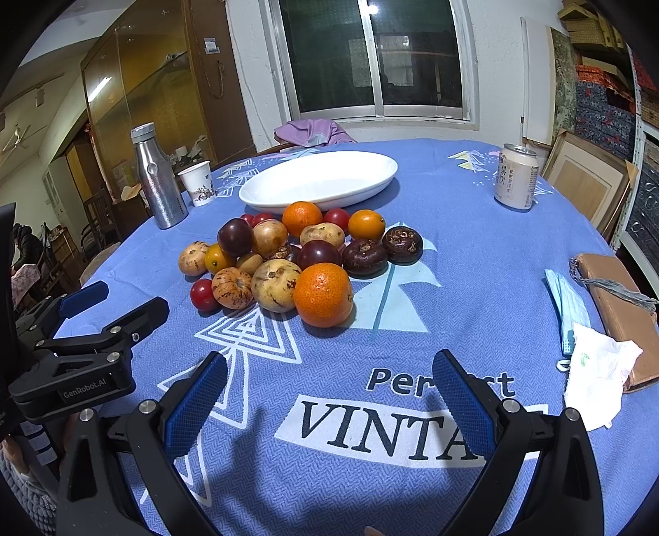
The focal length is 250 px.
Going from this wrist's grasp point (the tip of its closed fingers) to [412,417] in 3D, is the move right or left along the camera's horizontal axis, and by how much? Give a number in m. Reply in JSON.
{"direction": "right", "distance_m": 0.046}

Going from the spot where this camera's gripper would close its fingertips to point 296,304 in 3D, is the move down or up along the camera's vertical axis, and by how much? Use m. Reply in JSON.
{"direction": "up", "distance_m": 0.020}

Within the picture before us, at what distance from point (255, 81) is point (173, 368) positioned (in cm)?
164.2

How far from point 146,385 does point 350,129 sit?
5.001 ft

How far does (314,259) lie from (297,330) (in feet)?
0.194

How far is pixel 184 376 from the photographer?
0.171 meters

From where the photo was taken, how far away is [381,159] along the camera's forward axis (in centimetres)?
40.6

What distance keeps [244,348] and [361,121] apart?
146.9 centimetres

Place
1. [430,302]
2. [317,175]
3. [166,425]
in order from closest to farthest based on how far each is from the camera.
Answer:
[166,425], [430,302], [317,175]

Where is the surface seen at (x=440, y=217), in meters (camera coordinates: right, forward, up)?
(0.139, 0.294, 0.081)

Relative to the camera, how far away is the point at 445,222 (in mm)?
284

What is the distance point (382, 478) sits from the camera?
102 mm

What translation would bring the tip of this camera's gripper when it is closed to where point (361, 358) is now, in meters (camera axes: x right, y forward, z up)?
(0.020, 0.040, -0.017)

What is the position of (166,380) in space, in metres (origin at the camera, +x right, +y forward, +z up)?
(-0.137, 0.167, -0.083)

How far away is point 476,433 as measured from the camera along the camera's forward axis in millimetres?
64

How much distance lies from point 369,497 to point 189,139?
5.385 feet

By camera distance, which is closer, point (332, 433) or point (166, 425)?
point (166, 425)

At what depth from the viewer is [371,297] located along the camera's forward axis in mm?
211

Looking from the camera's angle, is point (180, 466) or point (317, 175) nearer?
point (180, 466)

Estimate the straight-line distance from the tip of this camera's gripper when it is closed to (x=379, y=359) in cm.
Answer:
5.2

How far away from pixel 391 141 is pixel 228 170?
465 mm

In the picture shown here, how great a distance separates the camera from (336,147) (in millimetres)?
600

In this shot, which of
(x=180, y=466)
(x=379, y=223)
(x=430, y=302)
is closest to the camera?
(x=180, y=466)

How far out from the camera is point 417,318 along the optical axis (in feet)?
0.609

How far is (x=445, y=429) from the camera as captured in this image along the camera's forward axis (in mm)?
116

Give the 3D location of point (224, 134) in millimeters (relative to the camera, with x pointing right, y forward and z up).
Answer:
(-593, 1152, 815)
